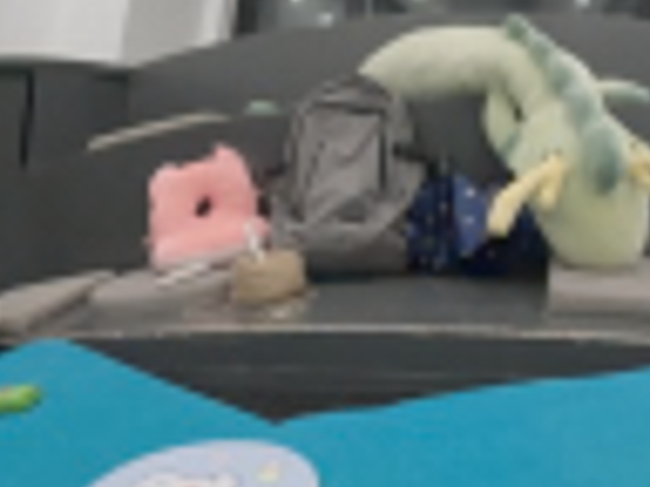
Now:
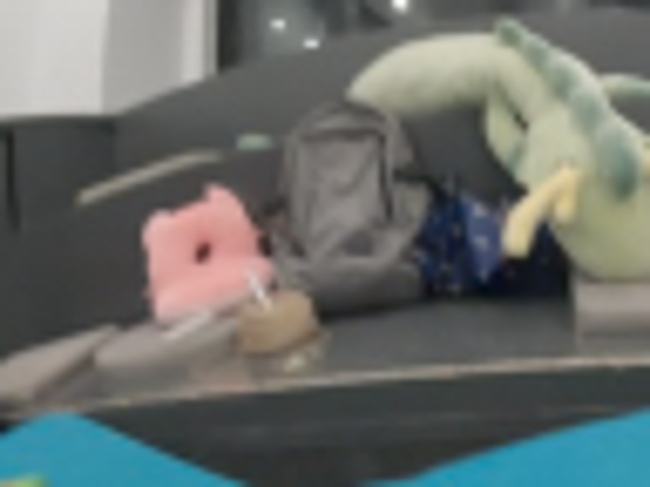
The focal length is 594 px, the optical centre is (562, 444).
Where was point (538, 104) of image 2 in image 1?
[536, 98]
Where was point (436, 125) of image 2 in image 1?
[438, 108]
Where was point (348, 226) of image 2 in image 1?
[344, 194]
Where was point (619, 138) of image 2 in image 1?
[606, 136]
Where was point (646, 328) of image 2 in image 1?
[612, 311]
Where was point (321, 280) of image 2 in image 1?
[314, 242]
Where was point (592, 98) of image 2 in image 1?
[586, 96]
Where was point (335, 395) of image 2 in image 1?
[315, 343]
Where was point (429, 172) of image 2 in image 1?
[426, 152]
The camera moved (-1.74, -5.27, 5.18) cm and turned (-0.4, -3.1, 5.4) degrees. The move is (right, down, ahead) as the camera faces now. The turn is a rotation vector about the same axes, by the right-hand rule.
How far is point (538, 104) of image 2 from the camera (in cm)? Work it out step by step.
Match in image 1: (536, 98)
Lens distortion: too large to triangulate
Estimated depth ≈ 99.5 cm
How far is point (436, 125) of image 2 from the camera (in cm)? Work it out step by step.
Match in image 1: (438, 108)
Lens distortion: too large to triangulate
Estimated depth ≈ 112.0 cm
